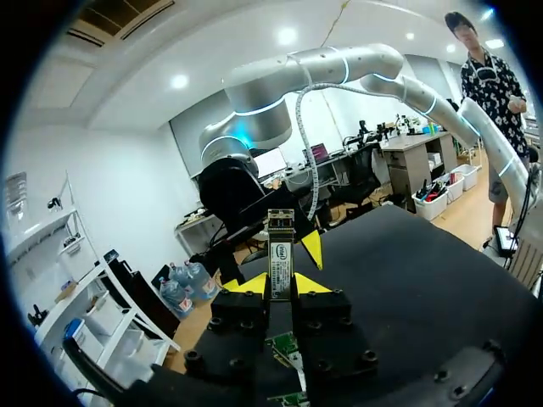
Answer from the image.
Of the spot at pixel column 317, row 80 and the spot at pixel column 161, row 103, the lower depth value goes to the spot at pixel column 317, row 80.
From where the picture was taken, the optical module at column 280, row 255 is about 0.1 meters away.
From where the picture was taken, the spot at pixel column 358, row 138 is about 2.1 meters away.
